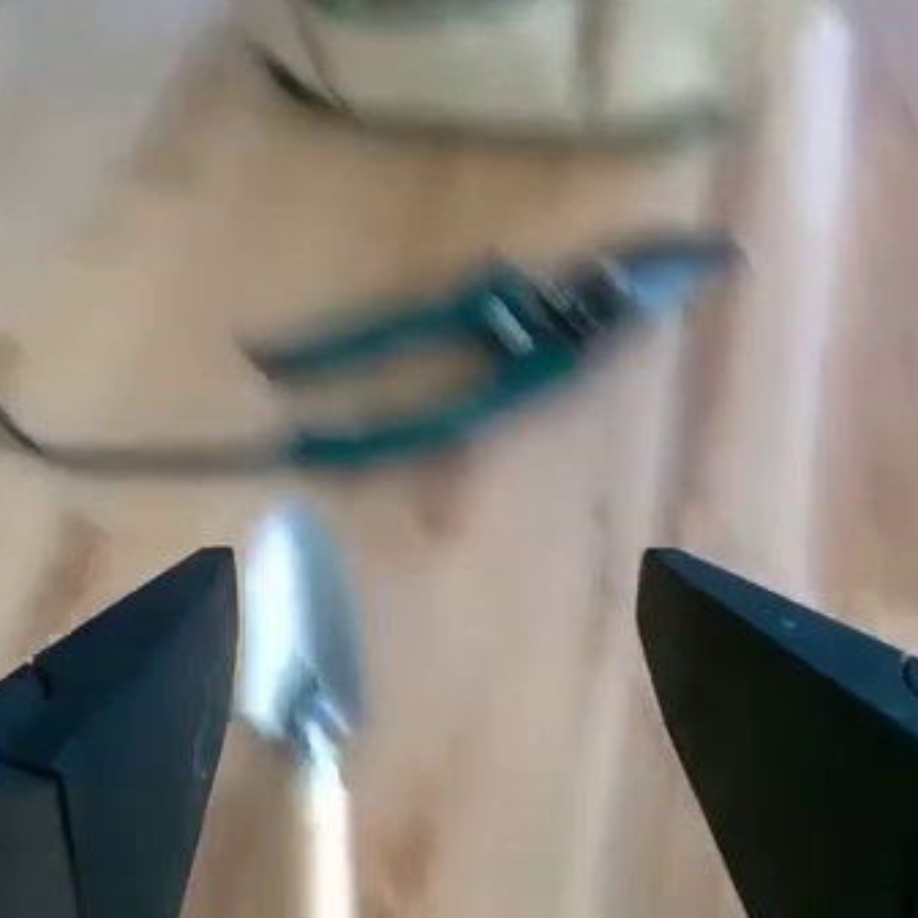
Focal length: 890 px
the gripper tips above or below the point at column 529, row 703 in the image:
Above
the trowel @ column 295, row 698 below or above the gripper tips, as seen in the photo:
Below
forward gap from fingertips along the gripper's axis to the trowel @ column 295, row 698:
11 centimetres
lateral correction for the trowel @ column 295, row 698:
Left
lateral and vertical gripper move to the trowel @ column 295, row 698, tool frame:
Left 3 centimetres, down 10 centimetres
